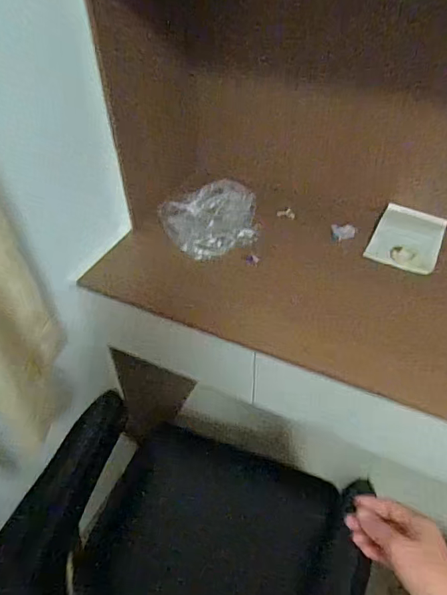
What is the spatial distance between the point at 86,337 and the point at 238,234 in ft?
1.273

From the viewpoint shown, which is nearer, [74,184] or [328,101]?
[74,184]

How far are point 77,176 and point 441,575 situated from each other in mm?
822

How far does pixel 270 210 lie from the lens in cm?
105.0

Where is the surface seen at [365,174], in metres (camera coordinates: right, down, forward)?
(0.330, -0.287, 1.068)

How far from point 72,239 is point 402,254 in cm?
65.6

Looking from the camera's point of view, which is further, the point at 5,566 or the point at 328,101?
the point at 328,101

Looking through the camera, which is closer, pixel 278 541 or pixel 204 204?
pixel 278 541

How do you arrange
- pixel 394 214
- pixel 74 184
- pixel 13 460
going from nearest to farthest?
pixel 13 460
pixel 74 184
pixel 394 214

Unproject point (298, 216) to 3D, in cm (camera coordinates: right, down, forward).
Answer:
(16.8, -18.2, 103.7)

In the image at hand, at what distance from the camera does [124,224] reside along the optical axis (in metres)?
1.001

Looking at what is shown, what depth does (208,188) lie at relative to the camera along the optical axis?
1.051 m

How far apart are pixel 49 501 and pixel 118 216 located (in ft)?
1.839

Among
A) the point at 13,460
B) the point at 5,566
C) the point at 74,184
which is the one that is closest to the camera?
the point at 5,566

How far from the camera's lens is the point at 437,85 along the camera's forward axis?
36.55 inches

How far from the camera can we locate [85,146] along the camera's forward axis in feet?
2.874

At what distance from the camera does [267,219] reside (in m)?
1.017

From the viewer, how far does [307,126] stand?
41.87 inches

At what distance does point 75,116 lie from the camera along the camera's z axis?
0.839 metres

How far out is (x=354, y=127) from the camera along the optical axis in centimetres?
104.4

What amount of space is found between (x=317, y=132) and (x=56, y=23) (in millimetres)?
588

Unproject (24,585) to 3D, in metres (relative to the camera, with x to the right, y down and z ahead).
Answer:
(-0.291, 0.422, 0.673)

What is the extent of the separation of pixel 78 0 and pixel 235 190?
18.30 inches
